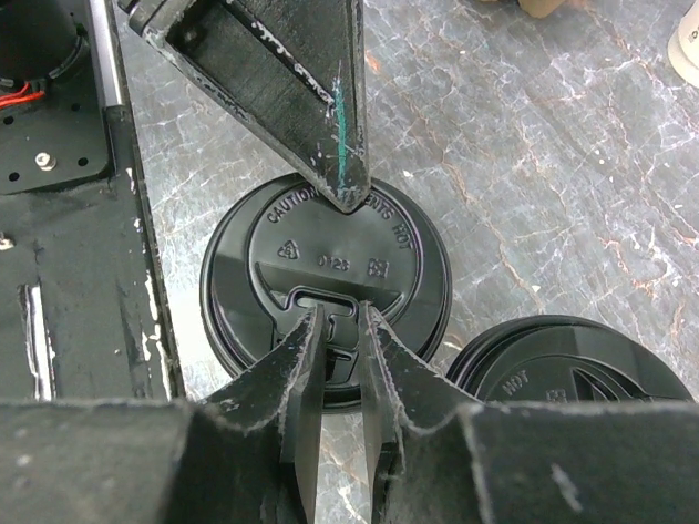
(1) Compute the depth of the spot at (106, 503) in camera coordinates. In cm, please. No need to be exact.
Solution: It's roughly 3 cm from the lens.
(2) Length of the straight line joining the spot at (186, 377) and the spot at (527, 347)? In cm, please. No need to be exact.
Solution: It comes to 19 cm.
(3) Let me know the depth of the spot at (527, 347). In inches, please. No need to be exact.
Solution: It's roughly 6 in from the lens.
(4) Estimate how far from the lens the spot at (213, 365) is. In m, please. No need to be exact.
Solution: It's 0.27 m away.
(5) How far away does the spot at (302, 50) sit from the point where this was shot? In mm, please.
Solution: Estimated at 148 mm.
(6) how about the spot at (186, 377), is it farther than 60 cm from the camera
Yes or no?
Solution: no
